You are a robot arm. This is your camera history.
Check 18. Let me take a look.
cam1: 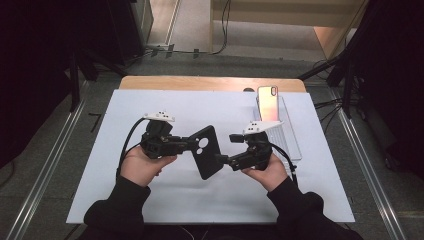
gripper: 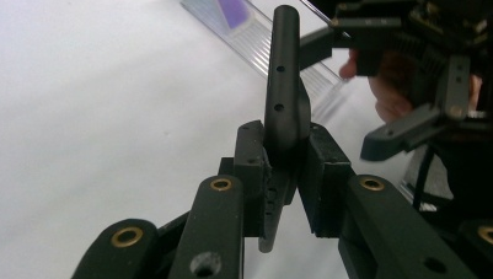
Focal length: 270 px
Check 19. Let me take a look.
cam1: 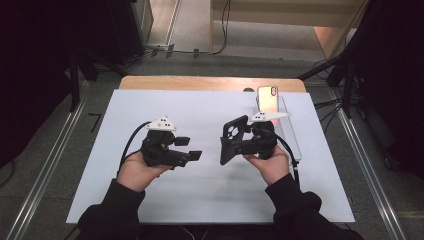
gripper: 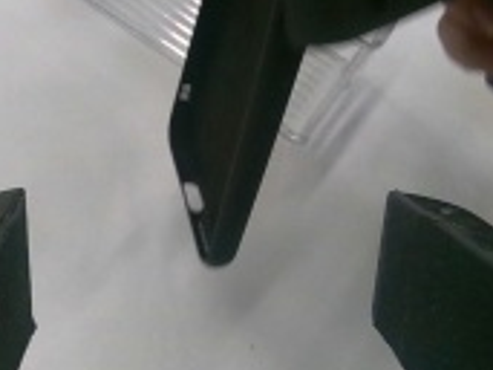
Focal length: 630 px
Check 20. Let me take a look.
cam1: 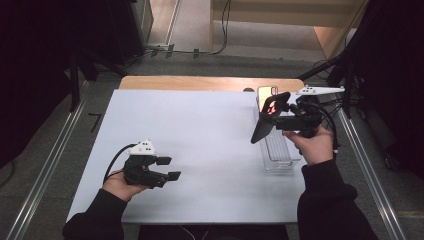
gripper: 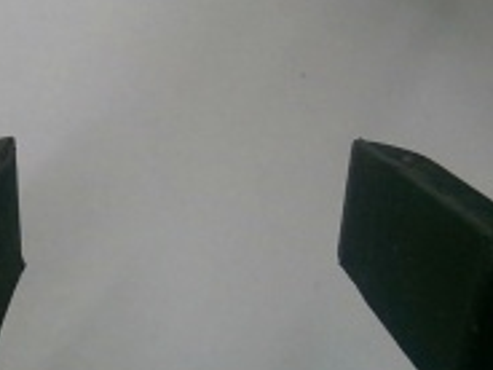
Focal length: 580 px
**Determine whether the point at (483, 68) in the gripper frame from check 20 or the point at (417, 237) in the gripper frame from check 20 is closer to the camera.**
The point at (417, 237) in the gripper frame from check 20

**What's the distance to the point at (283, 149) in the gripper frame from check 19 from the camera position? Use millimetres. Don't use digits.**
Three hundred fifty-eight millimetres

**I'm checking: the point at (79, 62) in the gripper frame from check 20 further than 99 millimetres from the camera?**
Yes

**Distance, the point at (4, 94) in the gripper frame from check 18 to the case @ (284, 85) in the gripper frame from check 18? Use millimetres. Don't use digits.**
Two hundred sixty-six millimetres

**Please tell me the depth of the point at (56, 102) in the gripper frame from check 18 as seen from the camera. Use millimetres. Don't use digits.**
Two hundred forty-nine millimetres

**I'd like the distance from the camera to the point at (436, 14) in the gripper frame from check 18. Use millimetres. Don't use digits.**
One hundred sixty-nine millimetres

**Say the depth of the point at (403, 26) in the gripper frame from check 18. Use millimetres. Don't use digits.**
One hundred eighty-two millimetres

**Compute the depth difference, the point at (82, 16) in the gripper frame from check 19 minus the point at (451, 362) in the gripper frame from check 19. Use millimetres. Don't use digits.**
Two hundred sixty-eight millimetres

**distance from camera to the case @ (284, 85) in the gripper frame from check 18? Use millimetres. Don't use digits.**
Ninety-eight millimetres

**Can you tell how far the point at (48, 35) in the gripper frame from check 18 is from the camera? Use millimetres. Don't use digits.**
Two hundred eighty-one millimetres

